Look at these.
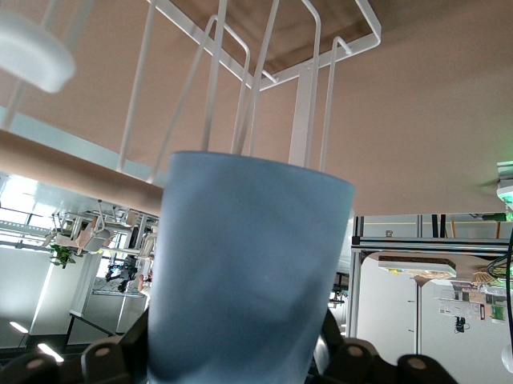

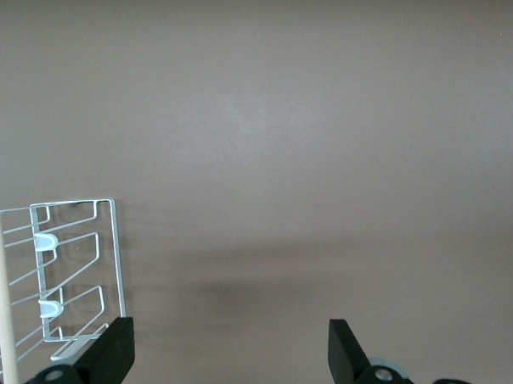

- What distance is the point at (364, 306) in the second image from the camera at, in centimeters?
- It's about 54.3 centimetres away.
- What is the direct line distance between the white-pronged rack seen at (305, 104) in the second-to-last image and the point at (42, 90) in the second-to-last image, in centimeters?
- It comes to 34.7 centimetres.
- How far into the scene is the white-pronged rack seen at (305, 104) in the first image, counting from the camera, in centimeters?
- Roughly 26.3 centimetres from the viewpoint.
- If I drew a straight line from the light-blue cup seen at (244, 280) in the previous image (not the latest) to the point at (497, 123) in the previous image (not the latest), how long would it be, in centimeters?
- About 36.5 centimetres.
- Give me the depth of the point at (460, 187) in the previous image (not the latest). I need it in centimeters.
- I'd estimate 51.9 centimetres.
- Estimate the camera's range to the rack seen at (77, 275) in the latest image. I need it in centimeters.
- I'd estimate 53.4 centimetres.
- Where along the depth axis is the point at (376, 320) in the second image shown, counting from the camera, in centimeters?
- That's 54.4 centimetres.
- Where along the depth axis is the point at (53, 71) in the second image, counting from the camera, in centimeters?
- I'd say 51.8 centimetres.
